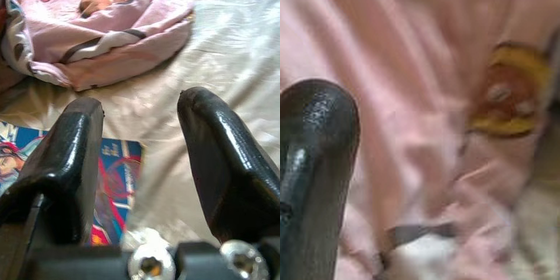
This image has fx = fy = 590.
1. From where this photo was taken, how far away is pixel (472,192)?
Looks like 356 millimeters.
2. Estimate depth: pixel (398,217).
The depth is 321 millimeters.
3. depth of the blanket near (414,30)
Approximately 392 millimeters.
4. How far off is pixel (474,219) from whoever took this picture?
It's about 346 millimeters away.
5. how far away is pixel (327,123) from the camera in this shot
That's 88 millimeters.
